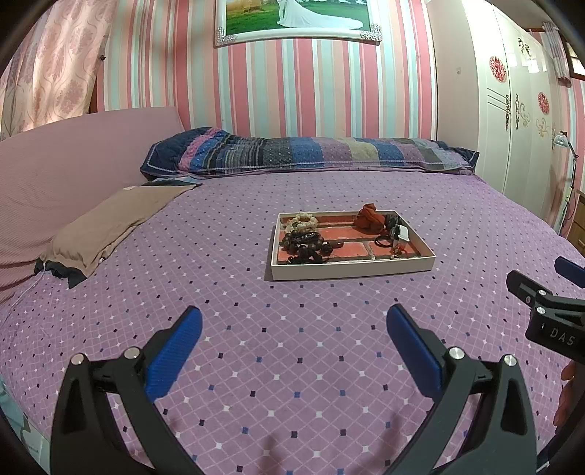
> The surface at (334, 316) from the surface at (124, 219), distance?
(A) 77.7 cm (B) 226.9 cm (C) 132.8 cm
(A)
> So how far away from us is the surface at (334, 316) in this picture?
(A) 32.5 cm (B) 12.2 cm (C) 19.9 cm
(A)
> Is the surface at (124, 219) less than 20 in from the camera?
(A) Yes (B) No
(B)
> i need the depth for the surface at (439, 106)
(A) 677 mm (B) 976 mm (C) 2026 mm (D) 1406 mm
(D)
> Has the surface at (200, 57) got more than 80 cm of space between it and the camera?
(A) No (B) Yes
(B)
